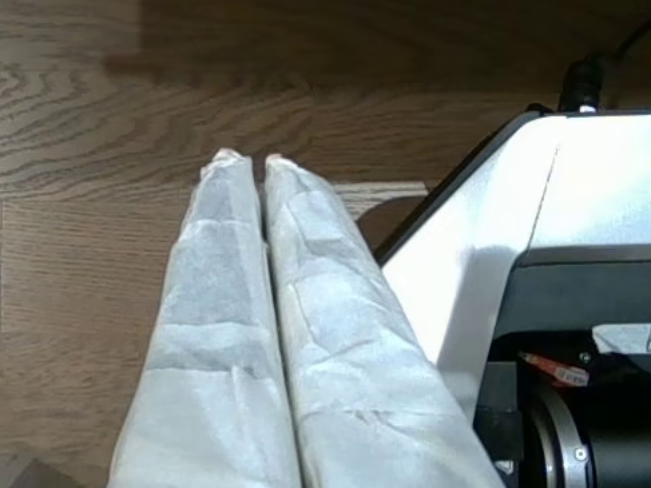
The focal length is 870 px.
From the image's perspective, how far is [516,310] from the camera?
0.630 meters

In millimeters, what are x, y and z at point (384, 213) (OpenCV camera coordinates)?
(52, -30, 859)

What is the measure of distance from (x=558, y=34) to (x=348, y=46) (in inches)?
8.15

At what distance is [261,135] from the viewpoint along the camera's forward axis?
0.848 meters

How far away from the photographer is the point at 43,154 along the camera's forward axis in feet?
2.675

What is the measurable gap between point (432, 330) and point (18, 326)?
0.413 meters

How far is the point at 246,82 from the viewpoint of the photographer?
0.849m

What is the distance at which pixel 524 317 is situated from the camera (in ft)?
2.069

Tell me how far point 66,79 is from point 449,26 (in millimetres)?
383

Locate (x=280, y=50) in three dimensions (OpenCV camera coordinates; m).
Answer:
(-0.048, -0.192, 0.856)

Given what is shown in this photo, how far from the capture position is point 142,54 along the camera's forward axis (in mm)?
836

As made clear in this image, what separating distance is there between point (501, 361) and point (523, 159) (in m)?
0.148

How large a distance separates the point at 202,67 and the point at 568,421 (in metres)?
0.458

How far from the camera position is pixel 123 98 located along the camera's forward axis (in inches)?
32.70

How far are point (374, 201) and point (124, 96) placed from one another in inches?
10.44

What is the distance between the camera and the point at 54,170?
81.6cm

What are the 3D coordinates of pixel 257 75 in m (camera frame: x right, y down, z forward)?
(-0.070, -0.166, 0.851)

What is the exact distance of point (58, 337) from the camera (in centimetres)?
80.8
